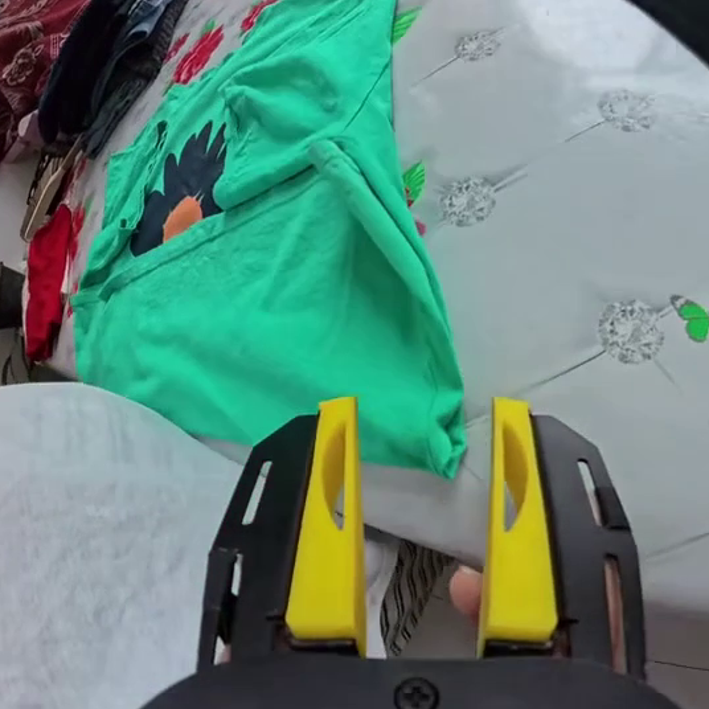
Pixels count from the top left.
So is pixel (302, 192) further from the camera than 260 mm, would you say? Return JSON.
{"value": true}

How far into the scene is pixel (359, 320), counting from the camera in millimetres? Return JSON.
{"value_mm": 278}

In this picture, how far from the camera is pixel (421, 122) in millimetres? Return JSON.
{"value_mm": 267}

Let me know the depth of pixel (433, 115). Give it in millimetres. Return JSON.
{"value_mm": 261}

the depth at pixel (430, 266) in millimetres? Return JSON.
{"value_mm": 237}

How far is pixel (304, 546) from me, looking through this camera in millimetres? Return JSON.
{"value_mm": 71}

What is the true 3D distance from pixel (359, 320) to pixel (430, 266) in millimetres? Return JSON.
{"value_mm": 69}

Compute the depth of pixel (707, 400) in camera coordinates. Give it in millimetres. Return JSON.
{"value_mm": 140}

